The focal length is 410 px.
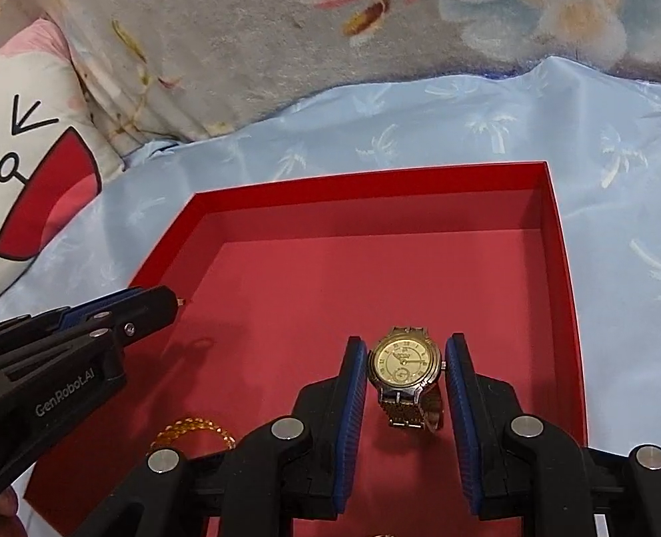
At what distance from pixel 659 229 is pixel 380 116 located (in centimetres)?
25.0

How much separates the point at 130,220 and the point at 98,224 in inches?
2.19

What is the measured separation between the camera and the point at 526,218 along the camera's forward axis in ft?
0.736

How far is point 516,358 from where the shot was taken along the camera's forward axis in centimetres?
17.8

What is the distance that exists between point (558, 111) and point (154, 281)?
31.2 cm

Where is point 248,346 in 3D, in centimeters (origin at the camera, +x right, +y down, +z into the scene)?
(-4.9, 4.6, 23.9)

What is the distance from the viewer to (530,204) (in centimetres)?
21.7

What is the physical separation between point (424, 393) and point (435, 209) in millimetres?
149

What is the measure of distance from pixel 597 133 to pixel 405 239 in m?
0.157

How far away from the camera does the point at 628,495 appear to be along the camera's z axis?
54mm

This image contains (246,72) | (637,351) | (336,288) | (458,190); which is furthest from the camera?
(246,72)

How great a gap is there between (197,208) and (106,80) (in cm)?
35.4

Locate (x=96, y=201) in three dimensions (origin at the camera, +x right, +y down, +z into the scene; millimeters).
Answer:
(-283, -74, 431)

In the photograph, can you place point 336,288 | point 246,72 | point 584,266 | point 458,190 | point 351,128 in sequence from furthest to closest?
point 246,72
point 351,128
point 336,288
point 458,190
point 584,266

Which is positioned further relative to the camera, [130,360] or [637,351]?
[130,360]

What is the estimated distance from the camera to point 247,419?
0.204m

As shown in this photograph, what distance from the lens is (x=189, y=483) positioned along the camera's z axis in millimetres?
72

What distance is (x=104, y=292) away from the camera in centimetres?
33.1

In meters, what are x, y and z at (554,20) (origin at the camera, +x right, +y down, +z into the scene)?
(0.181, -0.212, 0.265)

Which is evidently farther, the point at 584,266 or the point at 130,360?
the point at 130,360

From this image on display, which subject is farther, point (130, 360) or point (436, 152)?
point (436, 152)

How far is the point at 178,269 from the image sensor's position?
27.8 cm

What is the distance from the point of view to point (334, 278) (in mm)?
255
